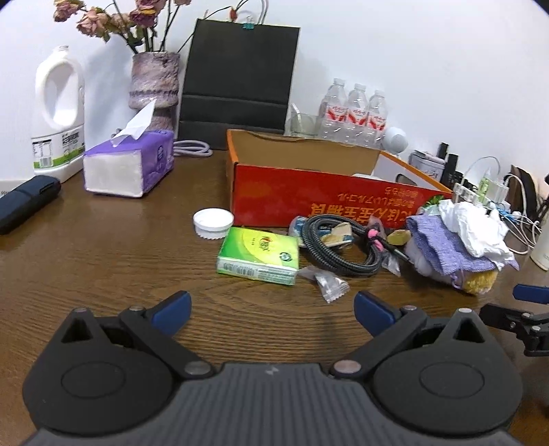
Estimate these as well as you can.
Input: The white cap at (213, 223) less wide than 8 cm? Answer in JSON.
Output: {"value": true}
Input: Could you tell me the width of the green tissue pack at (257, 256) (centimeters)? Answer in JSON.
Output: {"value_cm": 6.6}
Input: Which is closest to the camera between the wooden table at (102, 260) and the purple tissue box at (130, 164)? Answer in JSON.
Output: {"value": "wooden table"}
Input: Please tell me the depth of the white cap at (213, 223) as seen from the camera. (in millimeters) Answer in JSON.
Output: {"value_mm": 252}
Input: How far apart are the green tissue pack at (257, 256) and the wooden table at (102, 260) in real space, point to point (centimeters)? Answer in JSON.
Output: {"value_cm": 14.7}
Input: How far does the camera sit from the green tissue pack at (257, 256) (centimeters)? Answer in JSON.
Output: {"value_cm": 21.0}
